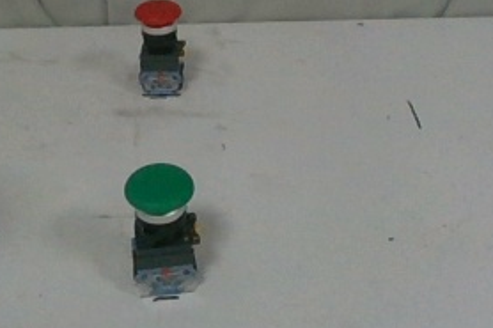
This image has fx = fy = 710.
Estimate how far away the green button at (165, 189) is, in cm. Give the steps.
Physical size ~ 3.7 cm
Endpoints: (125, 189), (192, 189)
Apparent size = 192 - 125 = 67 px
Depth = focal length * physical size / apparent size = 710 * 3.7 / 67 = 39.2 cm
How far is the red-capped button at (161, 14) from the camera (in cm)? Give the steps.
Physical size ~ 3.5 cm
Endpoints: (135, 14), (179, 14)
Apparent size = 179 - 135 = 44 px
Depth = focal length * physical size / apparent size = 710 * 3.5 / 44 = 56.5 cm
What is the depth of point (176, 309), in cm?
40.7
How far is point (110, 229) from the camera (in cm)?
46.4
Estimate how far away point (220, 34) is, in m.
0.69
